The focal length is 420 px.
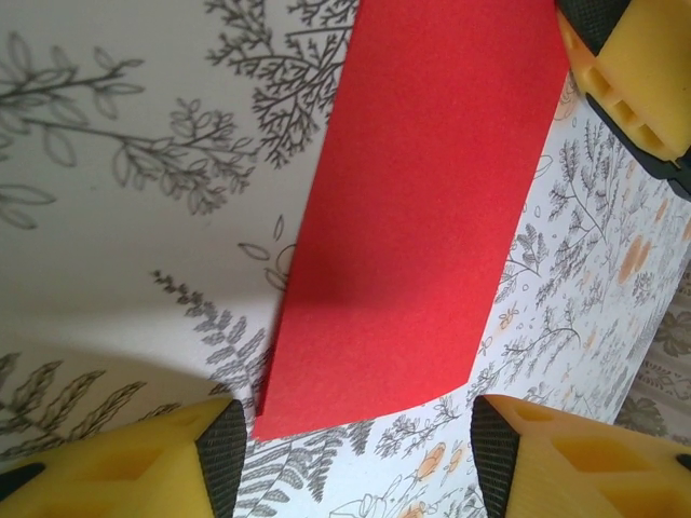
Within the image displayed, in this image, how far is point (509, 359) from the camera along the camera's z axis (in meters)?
0.20

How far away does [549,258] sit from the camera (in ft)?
0.64

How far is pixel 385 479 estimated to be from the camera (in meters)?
0.16

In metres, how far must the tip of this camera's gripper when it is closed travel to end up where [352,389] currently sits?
0.03

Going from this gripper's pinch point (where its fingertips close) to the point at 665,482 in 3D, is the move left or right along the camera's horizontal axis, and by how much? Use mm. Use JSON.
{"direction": "right", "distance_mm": 41}

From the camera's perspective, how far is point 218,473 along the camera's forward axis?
3.10 inches

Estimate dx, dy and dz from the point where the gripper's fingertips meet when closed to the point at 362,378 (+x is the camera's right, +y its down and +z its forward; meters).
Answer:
(0.002, 0.000, 0.029)

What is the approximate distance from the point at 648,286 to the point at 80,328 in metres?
0.48

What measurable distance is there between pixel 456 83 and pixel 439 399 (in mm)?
117

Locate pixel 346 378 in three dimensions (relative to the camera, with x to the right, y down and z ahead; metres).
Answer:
(-0.001, 0.033, 0.117)

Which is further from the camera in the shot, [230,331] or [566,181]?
[566,181]

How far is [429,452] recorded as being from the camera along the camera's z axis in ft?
0.58

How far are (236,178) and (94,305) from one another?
3.1cm

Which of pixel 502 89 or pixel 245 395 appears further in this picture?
pixel 502 89

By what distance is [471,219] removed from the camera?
13.3cm

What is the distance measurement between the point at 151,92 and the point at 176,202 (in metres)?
0.02

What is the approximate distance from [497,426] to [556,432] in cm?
1.1

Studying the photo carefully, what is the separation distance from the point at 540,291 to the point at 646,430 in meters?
0.58

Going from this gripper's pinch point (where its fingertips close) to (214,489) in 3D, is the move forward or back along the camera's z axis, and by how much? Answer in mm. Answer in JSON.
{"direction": "back", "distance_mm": 18}

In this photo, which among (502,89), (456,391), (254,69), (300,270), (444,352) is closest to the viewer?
(254,69)

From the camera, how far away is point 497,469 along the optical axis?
7.8 centimetres

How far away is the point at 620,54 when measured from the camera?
12.3cm

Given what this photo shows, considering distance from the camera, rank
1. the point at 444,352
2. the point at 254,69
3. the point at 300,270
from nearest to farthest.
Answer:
the point at 254,69 < the point at 300,270 < the point at 444,352

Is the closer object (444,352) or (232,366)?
(232,366)

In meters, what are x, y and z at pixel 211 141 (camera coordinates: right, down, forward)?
(-0.023, -0.020, 0.069)

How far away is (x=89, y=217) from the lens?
0.06 metres

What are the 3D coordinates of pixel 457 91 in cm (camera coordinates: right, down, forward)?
(2.8, -4.3, 10.8)
